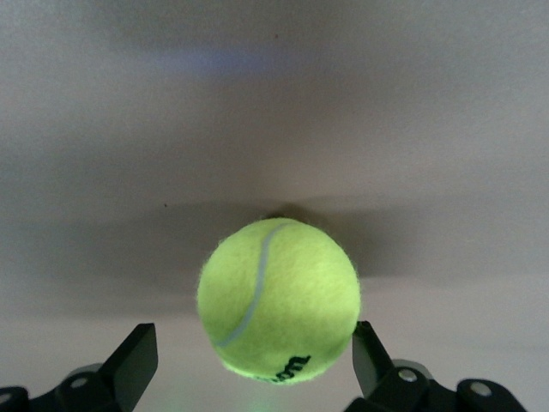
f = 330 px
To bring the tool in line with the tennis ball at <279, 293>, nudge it right.
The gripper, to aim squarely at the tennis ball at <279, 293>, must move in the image up.
